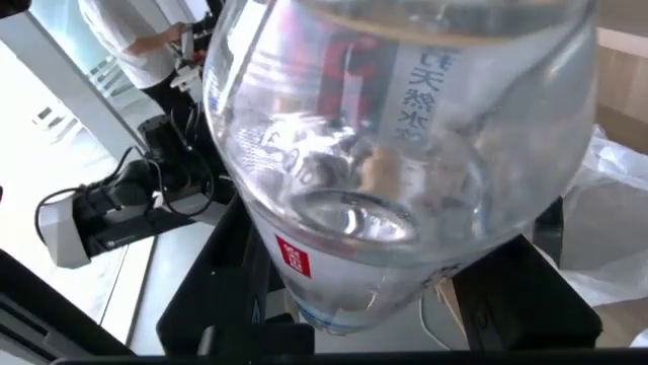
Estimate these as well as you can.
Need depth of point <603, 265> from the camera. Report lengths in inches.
19.0 inches
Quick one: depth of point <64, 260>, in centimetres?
54.8 centimetres
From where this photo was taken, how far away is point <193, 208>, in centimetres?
57.5 centimetres
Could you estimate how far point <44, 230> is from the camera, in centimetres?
52.4 centimetres
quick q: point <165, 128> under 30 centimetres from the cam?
no
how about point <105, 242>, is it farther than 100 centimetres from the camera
no
